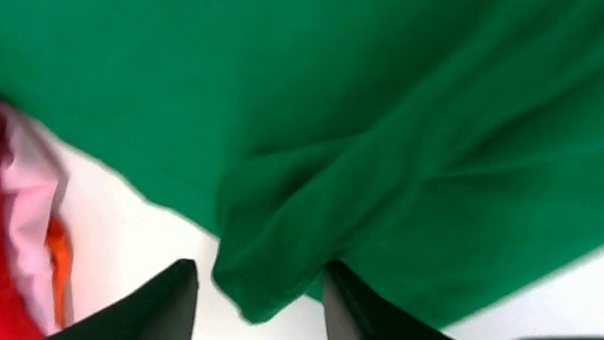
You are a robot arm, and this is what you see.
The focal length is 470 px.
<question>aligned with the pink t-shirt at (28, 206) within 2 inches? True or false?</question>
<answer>false</answer>
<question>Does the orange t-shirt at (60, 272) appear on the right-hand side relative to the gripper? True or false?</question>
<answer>false</answer>
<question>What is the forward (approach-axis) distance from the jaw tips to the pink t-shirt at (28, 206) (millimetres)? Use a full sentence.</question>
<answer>Looking down the gripper's axis, the fingertips are behind the pink t-shirt at (28, 206) by 65 millimetres.</answer>
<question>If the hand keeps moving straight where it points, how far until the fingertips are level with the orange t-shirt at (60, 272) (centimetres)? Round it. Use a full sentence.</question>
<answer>Along where the gripper points, the separation between its tips and the orange t-shirt at (60, 272) is 7 centimetres.</answer>
